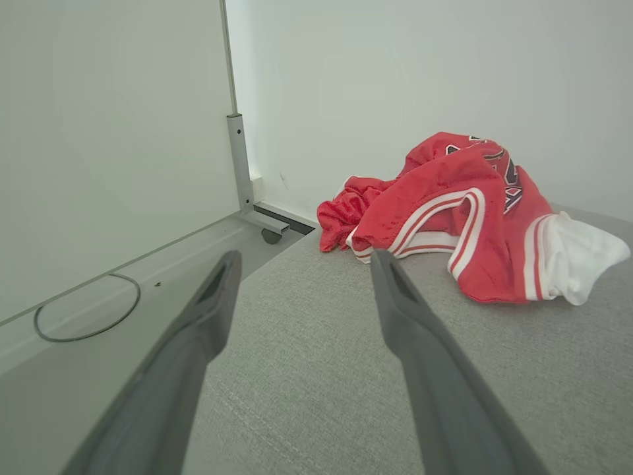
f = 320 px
**Question:** What is the true 3D distance from point column 597, row 358 to point column 521, row 371? Reply in plain English.
**Answer:** Taking depth into account, point column 597, row 358 and point column 521, row 371 are 60 millimetres apart.

**Question:** distance camera point column 597, row 358
Reply in plain English.
**Answer:** Point column 597, row 358 lies at roughly 234 millimetres from the camera.

**Question:** Out of point column 418, row 187 and point column 618, row 76, which one is the farther away? Reply in plain English.
**Answer:** Out of point column 418, row 187 and point column 618, row 76, the one further from the camera is point column 618, row 76.

**Question:** what is distance of point column 235, row 413 to the camera
Reply in plain English.
**Answer:** The distance between the lens and point column 235, row 413 is 223 millimetres.

**Question:** what's the real distance point column 512, row 200 to point column 618, row 76
Reply in plain English.
**Answer:** The segment joining point column 512, row 200 and point column 618, row 76 has a length of 378 millimetres.

**Question:** Depth check: which is nearer the camera, point column 512, row 200 or point column 584, row 276? Reply in plain English.
**Answer:** In the depth comparison of point column 512, row 200 and point column 584, row 276, the closer one is point column 584, row 276.

**Question:** Is point column 521, row 371 less than 400 millimetres out from the lens? True or false?
**Answer:** true

